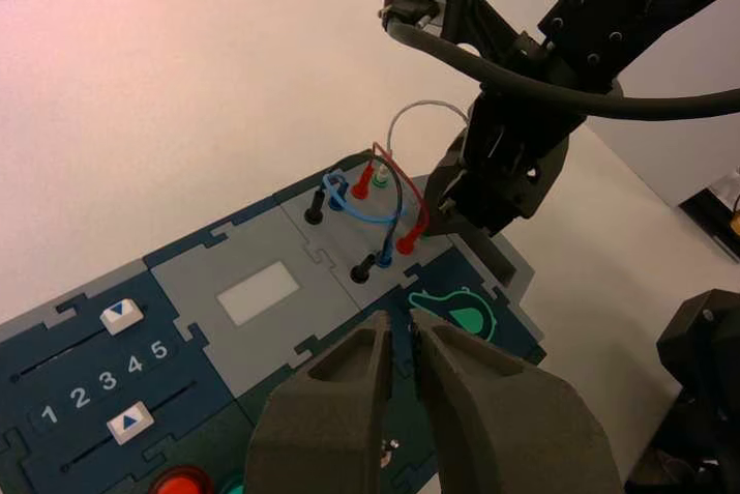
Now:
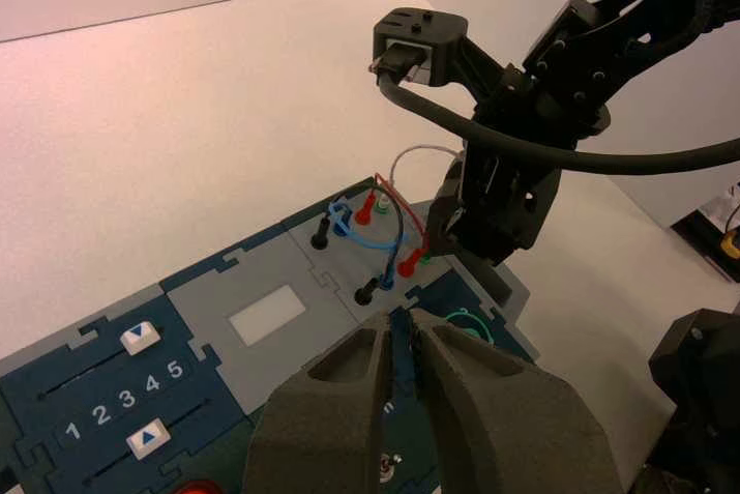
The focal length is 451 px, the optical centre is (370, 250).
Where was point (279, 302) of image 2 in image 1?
[271, 280]
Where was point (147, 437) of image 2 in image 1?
[128, 421]
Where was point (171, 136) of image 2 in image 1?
[158, 105]
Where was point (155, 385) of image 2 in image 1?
[138, 366]
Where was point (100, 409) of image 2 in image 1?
[79, 391]
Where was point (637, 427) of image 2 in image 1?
[640, 410]
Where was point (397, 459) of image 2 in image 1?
[395, 444]
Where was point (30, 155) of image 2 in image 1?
[7, 124]
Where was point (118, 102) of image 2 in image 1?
[102, 68]
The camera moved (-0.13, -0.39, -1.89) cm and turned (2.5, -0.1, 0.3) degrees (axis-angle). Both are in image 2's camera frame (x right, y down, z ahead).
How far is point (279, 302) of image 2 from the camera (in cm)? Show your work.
Match in image 1: (271, 280)
Lens distortion: small
Without the rotation = (271, 280) rotated by (-2.5, 0.1, -0.3) degrees = (272, 300)
Parallax in x = 272 − 279 = -7 px, too small to triangulate
Depth by eye ≈ 32.2 cm
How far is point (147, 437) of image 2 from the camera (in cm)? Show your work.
Match in image 1: (128, 421)
Lens distortion: small
Without the rotation = (128, 421) rotated by (-2.5, 0.1, -0.3) degrees = (126, 445)
Parallax in x = 126 − 147 = -21 px
Pixels from centre = 126 − 370 = -244 px
Depth = (focal length × move right − pixels from centre × move ahead) / parallax = (451 × (-0.13) − (-244) × (-1.89)) / (-21) = (-58.63 − 461.16) / (-21) = -519.79 / (-21) = 24.8 cm
